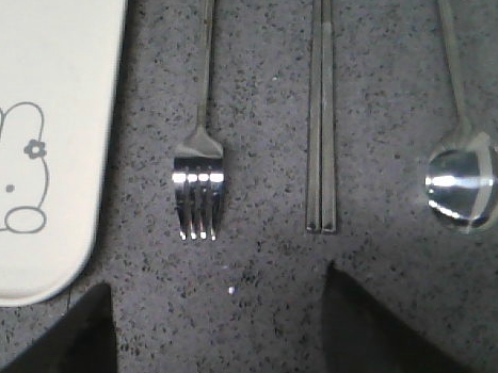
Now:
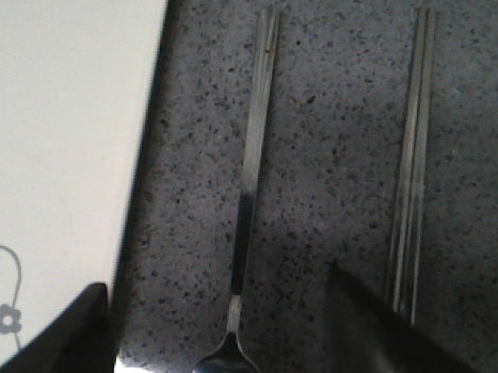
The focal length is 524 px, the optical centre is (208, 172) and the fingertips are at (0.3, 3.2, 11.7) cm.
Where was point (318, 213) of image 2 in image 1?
[258, 55]
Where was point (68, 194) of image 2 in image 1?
[74, 64]
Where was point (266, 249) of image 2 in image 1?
[223, 83]
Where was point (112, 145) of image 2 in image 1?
[104, 29]
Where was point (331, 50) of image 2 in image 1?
out of view
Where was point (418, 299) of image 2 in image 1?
[336, 101]
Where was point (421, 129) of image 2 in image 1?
out of view
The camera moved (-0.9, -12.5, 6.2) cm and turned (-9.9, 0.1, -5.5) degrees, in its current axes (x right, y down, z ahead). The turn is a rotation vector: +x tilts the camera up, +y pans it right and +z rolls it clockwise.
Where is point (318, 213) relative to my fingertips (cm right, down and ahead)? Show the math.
In image 1: (258, 55)
Lens distortion: small
Corrected for the turn = (258, 55) rotated by (9.9, -0.1, 5.5) degrees = (276, -39)
Parallax in y = -39 - 213 = -252 px
Pixels from centre = -39 - 172 = -211 px
Depth = (focal length × move down - pixels from centre × move ahead) / parallax = (524 × (-12.5) - (-211) × 6.2) / (-252) = (-6550 - (-1308.2)) / (-252) = -5241.8 / (-252) = 20.8 cm
Right of the camera = (x - centre x) × depth / focal length = (318 - 208) × 20.8 / 524 = 4.4 cm
Down from the camera = (y - centre y) × depth / focal length = (213 - 172) × 20.8 / 524 = 1.6 cm
Offset = (right, down, depth) - fingertips = (4.4, 1.6, 20.8) - (0.3, 3.2, 11.7) = (4.1, -1.6, 9.1) cm
Between the fingers? no
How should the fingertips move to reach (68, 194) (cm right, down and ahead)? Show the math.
In image 1: (74, 64)
Lens distortion: small
Corrected for the turn = (74, 64) rotated by (9.9, -0.1, 5.5) degrees = (82, -48)
Parallax in y = -48 - 194 = -242 px
Pixels from centre = -48 - 172 = -220 px
Depth = (focal length × move down - pixels from centre × move ahead) / parallax = (524 × (-12.5) - (-220) × 6.2) / (-242) = (-6550 - (-1364)) / (-242) = -5186 / (-242) = 21.4 cm
Right of the camera = (x - centre x) × depth / focal length = (68 - 208) × 21.4 / 524 = -5.7 cm
Down from the camera = (y - centre y) × depth / focal length = (194 - 172) × 21.4 / 524 = 0.9 cm
Offset = (right, down, depth) - fingertips = (-5.7, 0.9, 21.4) - (0.3, 3.2, 11.7) = (-6.0, -2.3, 9.7) cm
Between the fingers? no
